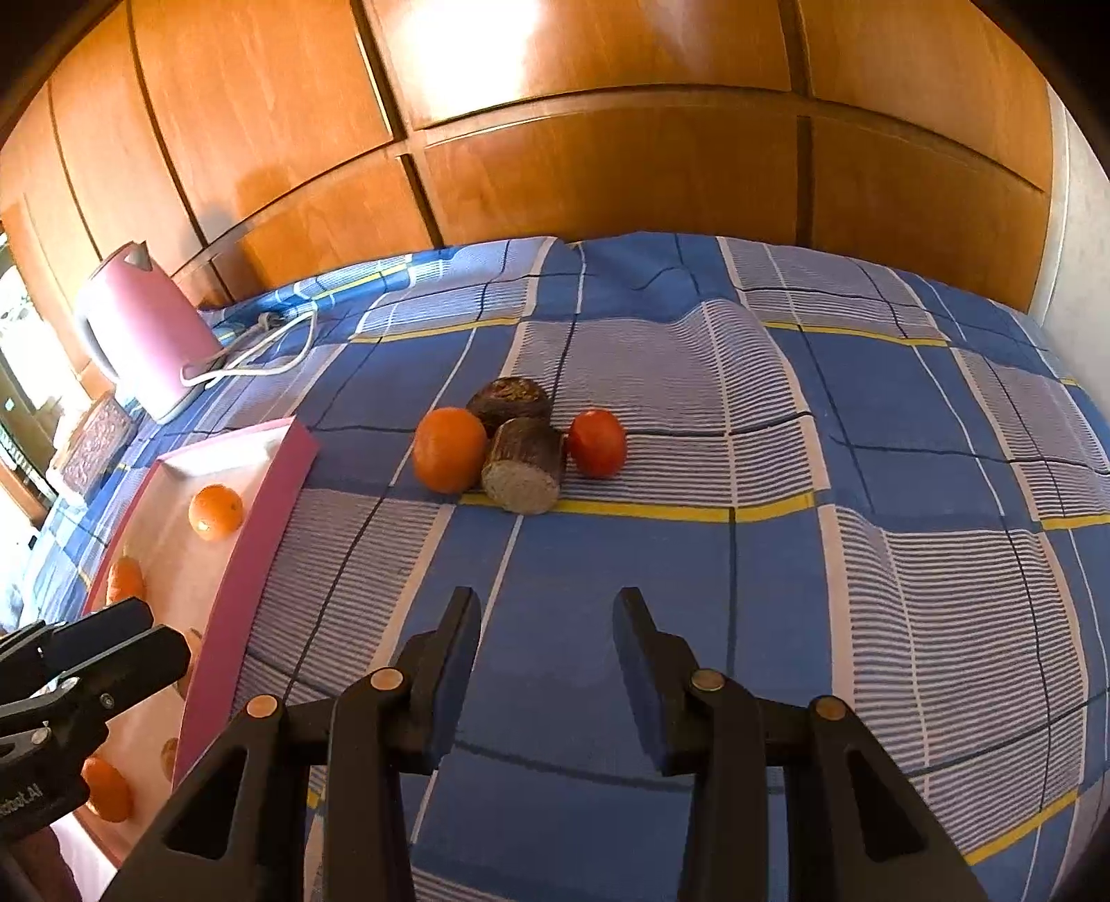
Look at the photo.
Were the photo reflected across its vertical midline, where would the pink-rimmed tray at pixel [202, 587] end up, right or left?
Right
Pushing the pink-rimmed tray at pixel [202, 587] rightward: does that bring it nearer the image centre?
Yes
